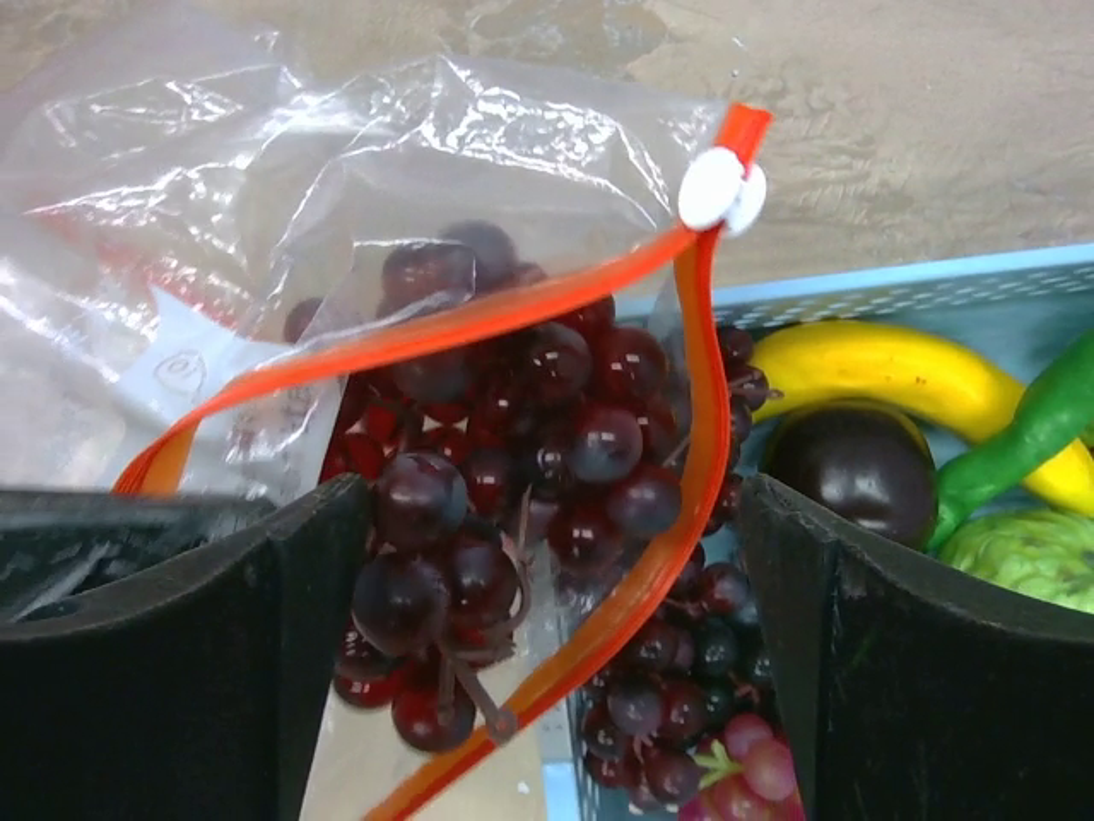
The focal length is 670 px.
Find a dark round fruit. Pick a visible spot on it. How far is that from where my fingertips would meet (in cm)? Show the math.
Where the fingertips would meet: at (553, 491), depth ≈ 15.0 cm
Dark round fruit: at (855, 471), depth ≈ 23.0 cm
Forward = object depth - fingertip depth = 23.0 - 15.0 = 8.0 cm
Right of the fingertips ≈ 10.4 cm
Down from the fingertips ≈ 0.2 cm
Distance = √(forward² + right² + down²) = √(8.0² + 10.4² + 0.2²) = 13.1 cm
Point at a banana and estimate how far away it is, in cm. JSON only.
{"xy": [889, 366], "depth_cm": 24.9}
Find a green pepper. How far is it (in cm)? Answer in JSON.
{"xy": [1026, 430], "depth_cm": 22.9}
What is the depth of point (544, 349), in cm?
16.0
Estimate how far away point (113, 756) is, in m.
0.07
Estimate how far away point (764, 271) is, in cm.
28.6
